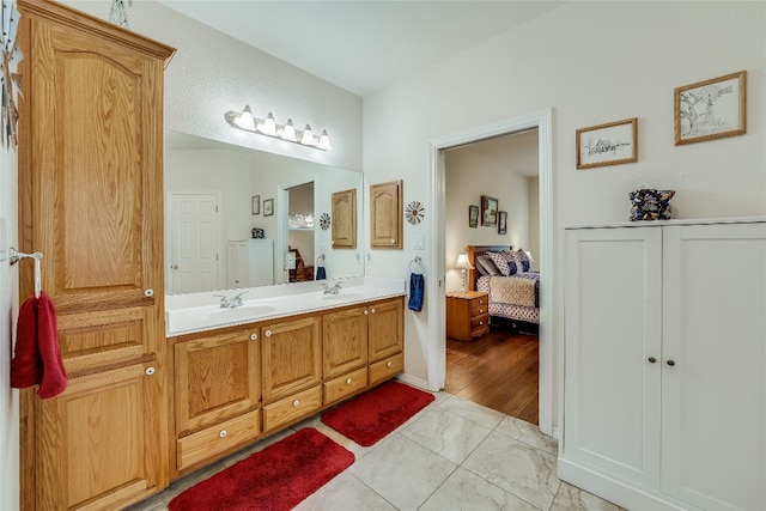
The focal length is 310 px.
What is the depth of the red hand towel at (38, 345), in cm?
99.8
